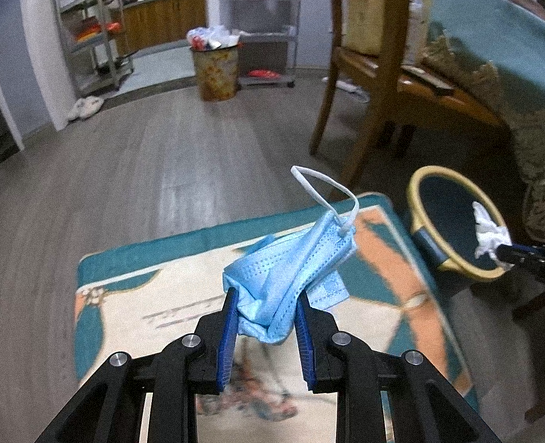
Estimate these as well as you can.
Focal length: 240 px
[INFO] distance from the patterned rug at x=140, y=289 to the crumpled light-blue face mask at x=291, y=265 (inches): 9.8
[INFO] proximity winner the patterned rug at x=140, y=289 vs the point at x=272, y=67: patterned rug at x=140, y=289
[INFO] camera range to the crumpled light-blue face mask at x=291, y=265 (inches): 4.7
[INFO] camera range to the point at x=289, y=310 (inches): 4.3
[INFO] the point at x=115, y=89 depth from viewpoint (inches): 54.4
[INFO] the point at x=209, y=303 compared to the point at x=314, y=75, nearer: point at x=209, y=303
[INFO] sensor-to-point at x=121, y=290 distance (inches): 10.7
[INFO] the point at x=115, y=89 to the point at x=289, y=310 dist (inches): 80.8
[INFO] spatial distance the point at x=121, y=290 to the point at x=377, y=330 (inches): 13.1
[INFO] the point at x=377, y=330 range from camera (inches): 10.2
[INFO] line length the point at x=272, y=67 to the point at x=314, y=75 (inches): 12.3
